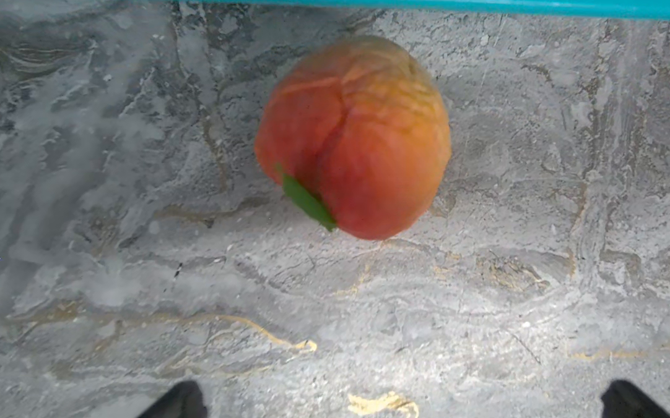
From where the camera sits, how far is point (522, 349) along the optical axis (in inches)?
7.91

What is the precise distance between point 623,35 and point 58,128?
10.38 inches

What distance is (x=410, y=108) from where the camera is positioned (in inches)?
5.02

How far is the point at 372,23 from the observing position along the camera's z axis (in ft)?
0.605

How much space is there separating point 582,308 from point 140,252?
0.684ft

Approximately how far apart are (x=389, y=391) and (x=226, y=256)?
0.307 feet

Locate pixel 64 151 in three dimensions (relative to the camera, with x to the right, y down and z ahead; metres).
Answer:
(-0.105, -0.022, 0.185)

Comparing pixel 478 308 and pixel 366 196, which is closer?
pixel 366 196

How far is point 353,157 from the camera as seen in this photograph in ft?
0.413

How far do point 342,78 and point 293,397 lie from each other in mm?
137

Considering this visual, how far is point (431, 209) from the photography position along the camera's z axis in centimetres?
19.3

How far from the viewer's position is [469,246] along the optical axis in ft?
0.641

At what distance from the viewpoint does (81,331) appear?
0.628 feet

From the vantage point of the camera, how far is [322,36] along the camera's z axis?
18.4 centimetres

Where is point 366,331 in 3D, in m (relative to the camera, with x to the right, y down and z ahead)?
(0.016, 0.052, 0.197)

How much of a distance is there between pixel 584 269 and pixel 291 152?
163 mm

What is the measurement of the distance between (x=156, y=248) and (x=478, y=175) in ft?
0.475

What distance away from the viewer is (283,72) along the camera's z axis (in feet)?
0.606

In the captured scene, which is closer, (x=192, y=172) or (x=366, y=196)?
(x=366, y=196)

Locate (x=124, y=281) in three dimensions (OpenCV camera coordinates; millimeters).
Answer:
(-83, 26, 191)
